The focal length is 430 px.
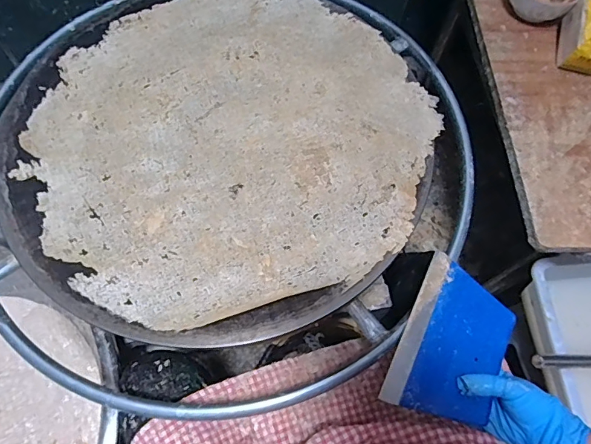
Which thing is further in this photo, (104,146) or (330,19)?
(330,19)

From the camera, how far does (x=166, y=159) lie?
0.568 metres

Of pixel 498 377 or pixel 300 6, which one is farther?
pixel 300 6

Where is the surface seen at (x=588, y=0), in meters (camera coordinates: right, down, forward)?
(0.447, -0.338, 0.628)

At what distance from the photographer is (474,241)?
113.7cm

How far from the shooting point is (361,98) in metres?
0.614

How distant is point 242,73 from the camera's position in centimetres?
62.9

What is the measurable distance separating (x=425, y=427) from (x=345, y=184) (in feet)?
0.982

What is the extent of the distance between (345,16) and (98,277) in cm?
52.3

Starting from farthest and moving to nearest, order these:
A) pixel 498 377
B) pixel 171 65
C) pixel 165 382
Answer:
1. pixel 171 65
2. pixel 165 382
3. pixel 498 377

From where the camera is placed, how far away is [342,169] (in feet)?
1.855

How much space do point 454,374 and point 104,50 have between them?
0.651m

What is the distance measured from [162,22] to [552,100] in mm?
620

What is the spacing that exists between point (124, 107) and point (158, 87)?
0.183 feet

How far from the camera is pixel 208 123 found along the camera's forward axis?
1.944ft

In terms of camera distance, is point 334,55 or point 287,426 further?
point 334,55

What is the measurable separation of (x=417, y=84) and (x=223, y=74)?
0.285m

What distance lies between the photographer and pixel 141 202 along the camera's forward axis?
54.5cm

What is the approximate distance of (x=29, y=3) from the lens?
1.063m

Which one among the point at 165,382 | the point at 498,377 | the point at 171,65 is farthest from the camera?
the point at 171,65

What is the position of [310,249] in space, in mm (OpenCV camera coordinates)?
(19, 33, 522)

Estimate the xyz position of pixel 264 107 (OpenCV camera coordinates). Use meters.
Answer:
(-0.043, -0.162, 0.605)

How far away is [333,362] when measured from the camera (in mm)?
598
